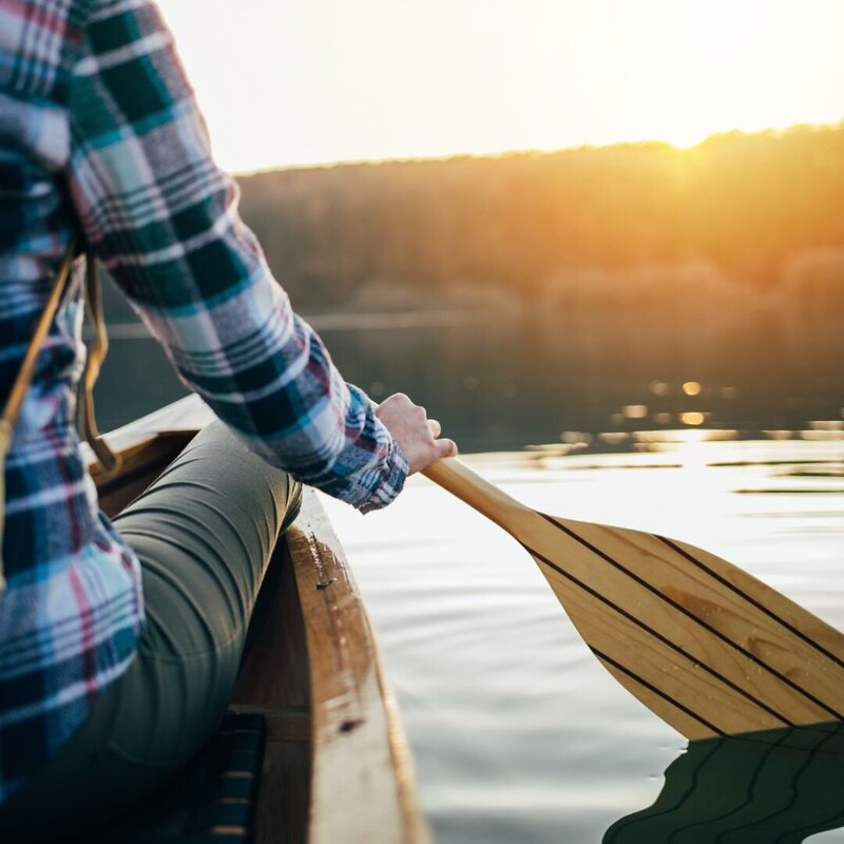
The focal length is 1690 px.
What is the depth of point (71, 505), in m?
1.322
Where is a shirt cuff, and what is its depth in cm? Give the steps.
Pixel: (387, 481)
Edge pixels: (368, 512), (403, 449)
Size in pixels = sqrt((403 - 368)^2 + (512 - 449)^2) = 72 px
True size: about 7.0 cm
Depth = focal length * true size / size in pixels = 1690 * 7.0 / 72 = 164.3 cm
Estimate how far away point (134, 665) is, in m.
1.366
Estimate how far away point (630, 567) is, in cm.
225.8
